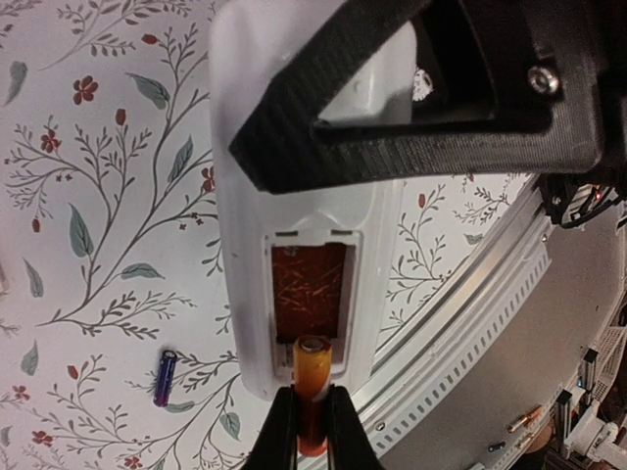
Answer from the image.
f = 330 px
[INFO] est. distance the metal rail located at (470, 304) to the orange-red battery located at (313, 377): 265 millimetres
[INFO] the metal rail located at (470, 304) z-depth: 295 millimetres
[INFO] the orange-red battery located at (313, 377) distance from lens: 83 millimetres
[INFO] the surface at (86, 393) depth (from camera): 178 millimetres
